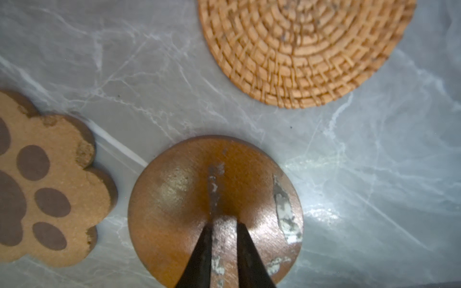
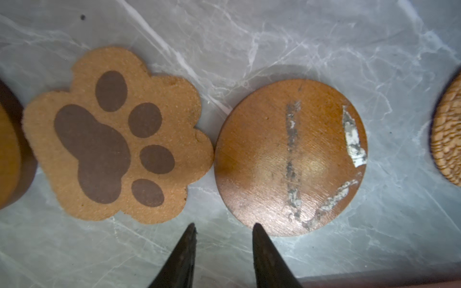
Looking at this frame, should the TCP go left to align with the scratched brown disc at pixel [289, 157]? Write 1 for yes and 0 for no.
0
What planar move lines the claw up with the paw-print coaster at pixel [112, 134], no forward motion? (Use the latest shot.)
left by 7.6 cm and up by 4.2 cm
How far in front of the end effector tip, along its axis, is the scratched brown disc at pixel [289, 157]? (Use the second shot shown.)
approx. 3.4 cm
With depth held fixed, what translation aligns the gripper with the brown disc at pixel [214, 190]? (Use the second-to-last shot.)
left by 0.5 cm and up by 2.1 cm
